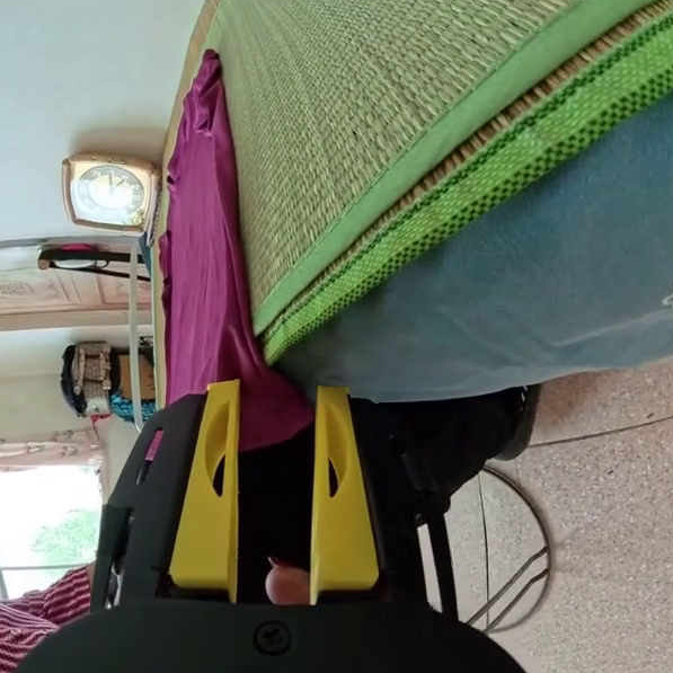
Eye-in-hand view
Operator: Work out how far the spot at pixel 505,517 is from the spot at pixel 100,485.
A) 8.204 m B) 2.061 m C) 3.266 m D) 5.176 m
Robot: C
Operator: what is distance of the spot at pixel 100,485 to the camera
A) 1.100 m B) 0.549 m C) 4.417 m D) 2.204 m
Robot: D
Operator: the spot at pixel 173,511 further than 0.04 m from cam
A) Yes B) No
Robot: A
